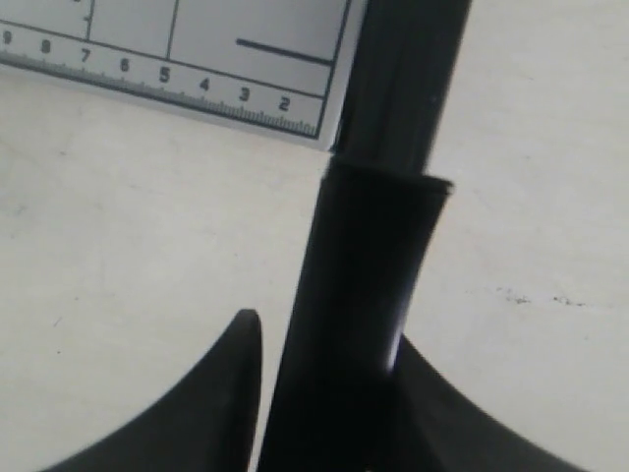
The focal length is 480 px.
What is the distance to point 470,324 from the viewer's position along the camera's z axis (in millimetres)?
164

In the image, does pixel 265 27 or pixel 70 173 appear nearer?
pixel 265 27

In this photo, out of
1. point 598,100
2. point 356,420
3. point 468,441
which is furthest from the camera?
point 598,100

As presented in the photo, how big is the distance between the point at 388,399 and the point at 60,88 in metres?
0.14

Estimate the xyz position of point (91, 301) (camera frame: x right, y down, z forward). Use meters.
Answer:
(-0.077, 0.033, 0.173)

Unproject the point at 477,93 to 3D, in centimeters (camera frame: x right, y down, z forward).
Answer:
(5.2, -3.5, 15.0)

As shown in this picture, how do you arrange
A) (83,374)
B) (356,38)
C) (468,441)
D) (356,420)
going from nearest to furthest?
(468,441), (356,420), (356,38), (83,374)

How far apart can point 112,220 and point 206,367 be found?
96 millimetres

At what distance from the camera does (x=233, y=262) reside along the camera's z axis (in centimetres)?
16.7

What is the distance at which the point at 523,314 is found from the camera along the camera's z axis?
0.530 ft

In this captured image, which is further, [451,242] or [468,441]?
[451,242]

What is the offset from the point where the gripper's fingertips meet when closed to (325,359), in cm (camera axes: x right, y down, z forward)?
(0.3, -0.7, -3.3)

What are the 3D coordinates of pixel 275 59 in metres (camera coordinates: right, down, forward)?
(-0.008, -0.036, 0.117)

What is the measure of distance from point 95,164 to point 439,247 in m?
0.12

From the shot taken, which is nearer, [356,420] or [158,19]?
[356,420]

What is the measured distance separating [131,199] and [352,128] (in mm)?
106

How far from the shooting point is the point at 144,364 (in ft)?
0.58

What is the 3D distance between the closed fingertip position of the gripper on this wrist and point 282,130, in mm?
54

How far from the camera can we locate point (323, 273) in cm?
8.5

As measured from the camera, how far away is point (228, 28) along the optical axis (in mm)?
117

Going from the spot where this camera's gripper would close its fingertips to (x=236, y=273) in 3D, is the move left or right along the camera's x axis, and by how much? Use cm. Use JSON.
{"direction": "left", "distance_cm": 2.5}

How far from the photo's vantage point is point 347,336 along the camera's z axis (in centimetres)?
8.5

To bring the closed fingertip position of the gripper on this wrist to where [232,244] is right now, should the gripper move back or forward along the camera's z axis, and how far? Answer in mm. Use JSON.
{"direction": "forward", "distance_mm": 45}

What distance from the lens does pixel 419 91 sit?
0.08 meters

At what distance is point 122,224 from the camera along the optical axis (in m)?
0.17

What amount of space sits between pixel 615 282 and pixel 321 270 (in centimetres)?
12.1

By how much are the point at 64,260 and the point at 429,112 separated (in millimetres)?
142
